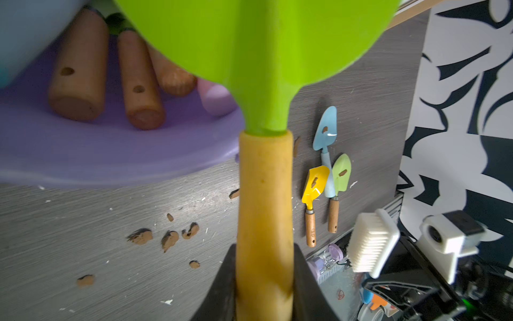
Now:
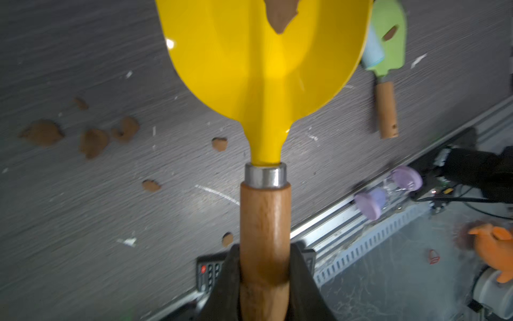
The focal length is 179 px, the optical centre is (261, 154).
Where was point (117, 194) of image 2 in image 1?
[172, 271]
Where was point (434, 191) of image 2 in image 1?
[348, 257]
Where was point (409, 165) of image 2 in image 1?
[336, 243]
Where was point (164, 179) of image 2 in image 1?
[202, 259]
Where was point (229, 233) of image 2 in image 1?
hidden
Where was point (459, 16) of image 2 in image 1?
[376, 161]
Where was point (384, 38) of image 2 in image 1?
[339, 175]
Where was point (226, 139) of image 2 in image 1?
hidden
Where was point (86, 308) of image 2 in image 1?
out of view
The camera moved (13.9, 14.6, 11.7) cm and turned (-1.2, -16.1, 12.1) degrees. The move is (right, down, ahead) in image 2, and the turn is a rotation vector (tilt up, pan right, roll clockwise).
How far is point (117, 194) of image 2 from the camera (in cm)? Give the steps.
In image 1: (172, 271)
Lens distortion: small, but non-square pixels can throw off triangulation
Depth by eye ≈ 19.8 cm
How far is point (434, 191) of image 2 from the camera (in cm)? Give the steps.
In image 1: (348, 257)
Lens distortion: small, but non-square pixels can throw off triangulation
Depth by eye ≈ 34.7 cm
